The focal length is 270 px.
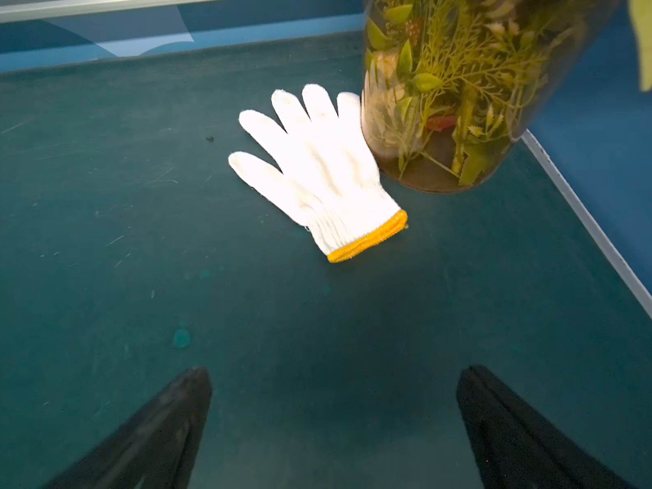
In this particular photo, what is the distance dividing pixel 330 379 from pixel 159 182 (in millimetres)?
245

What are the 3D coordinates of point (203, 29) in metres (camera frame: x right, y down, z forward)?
(-0.172, -0.283, 0.380)

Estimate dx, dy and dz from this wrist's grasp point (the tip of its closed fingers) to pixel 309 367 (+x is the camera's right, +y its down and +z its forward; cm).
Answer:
(-1.7, 3.1, 9.9)

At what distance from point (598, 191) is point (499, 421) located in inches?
13.25

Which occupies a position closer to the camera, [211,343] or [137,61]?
[211,343]

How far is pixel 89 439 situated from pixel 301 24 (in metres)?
0.477

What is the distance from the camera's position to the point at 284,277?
22.8 cm

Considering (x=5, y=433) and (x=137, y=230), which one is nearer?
(x=5, y=433)

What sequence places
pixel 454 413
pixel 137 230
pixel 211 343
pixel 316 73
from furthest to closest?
1. pixel 316 73
2. pixel 137 230
3. pixel 211 343
4. pixel 454 413

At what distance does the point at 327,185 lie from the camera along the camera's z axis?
10.40 inches

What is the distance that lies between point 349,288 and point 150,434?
16.4 cm

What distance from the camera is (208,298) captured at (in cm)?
22.1

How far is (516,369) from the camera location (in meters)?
0.191

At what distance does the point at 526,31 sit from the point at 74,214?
0.380 metres

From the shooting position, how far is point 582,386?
0.185 meters

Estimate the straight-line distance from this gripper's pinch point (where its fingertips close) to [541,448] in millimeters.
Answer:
55

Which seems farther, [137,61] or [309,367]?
[137,61]

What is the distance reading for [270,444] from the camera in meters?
0.174

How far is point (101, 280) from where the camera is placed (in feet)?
0.754

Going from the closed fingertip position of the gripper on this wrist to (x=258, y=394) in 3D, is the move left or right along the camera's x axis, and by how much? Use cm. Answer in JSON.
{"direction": "left", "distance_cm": 5.1}

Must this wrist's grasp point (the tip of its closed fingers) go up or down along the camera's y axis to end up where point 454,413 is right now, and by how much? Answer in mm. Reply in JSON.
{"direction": "down", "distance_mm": 52}

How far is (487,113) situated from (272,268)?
194mm

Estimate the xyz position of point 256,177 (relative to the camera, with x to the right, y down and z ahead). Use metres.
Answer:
(-0.070, -0.063, 0.272)

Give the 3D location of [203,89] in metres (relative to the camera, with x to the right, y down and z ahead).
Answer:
(-0.161, -0.190, 0.357)

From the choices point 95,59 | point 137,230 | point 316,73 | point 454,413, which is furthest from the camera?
point 95,59

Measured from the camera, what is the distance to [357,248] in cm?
22.8

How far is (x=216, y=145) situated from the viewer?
305mm
